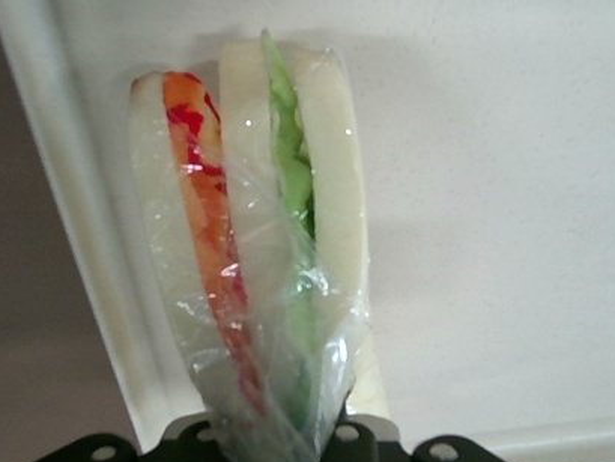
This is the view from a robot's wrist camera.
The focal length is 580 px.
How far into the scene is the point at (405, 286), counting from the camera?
I'd estimate 20.8 centimeters.
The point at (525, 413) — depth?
Somewhere near 25.1 centimeters.
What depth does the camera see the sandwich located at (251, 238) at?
Approximately 12.2 centimeters.
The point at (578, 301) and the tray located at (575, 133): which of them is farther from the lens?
The point at (578, 301), by depth.
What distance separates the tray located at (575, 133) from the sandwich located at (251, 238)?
I'd say 11.7 centimeters.
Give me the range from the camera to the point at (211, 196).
12.5 centimeters or so.
